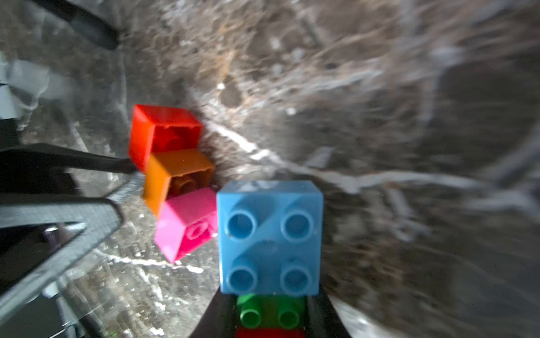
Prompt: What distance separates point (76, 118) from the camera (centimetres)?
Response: 23.0 centimeters

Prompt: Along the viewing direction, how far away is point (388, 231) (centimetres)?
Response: 7.8 centimeters

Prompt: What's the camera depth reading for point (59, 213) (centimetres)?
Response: 8.7 centimeters

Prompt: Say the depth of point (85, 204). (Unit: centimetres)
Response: 9.1 centimeters

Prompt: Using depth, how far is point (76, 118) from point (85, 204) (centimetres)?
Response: 21.6 centimeters

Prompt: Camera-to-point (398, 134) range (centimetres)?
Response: 7.1 centimeters

